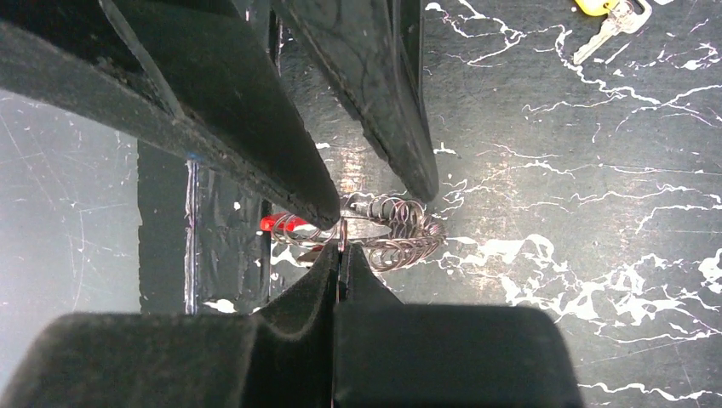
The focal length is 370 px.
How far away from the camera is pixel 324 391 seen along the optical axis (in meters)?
0.060

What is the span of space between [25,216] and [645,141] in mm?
531

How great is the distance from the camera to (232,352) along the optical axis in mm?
31

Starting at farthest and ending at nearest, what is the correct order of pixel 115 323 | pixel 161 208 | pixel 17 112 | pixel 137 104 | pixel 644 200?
pixel 17 112 → pixel 161 208 → pixel 644 200 → pixel 137 104 → pixel 115 323

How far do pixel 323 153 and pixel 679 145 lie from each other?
9.59 inches

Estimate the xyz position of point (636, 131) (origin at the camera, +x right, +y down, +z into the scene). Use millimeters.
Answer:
(184, -51, 244)

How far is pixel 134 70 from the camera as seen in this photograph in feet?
0.209

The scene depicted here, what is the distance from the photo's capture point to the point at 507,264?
10.62 inches

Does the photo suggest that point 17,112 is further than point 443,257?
Yes

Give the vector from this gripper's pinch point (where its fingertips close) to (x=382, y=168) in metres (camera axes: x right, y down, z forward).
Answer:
(0.024, -0.047, 0.131)

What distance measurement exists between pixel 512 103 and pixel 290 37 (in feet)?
0.565

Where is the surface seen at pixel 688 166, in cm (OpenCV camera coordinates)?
(21.5, -2.7, 24.0)

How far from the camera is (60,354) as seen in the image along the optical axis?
3.1cm

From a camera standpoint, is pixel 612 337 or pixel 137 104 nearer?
pixel 137 104

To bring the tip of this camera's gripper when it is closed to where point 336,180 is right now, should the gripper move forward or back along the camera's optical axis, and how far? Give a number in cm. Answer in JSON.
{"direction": "forward", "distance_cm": 13.9}

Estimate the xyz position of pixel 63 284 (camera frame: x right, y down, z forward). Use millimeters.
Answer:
(-289, 74, 354)

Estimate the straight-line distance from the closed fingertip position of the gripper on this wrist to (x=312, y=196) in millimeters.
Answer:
50

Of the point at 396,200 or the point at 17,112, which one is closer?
the point at 396,200

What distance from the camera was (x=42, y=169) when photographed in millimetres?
344

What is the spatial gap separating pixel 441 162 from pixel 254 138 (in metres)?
0.202

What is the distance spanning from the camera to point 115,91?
0.208 ft

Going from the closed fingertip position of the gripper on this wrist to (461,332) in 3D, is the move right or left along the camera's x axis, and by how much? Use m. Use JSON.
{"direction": "right", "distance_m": 0.017}

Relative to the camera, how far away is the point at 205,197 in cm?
31.3

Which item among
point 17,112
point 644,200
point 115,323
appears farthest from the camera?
point 17,112

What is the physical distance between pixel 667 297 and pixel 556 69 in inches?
6.88

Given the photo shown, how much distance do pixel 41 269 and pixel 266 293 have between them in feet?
0.777

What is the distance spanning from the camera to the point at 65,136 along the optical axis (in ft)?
1.099
